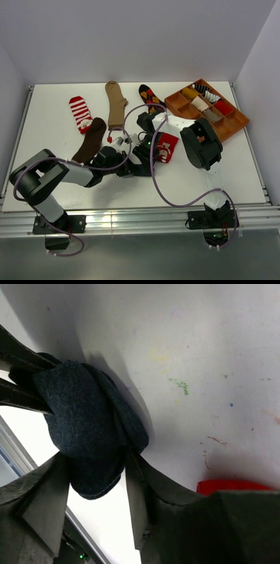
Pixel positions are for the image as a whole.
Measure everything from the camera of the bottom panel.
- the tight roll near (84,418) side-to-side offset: Left: 0.5 cm
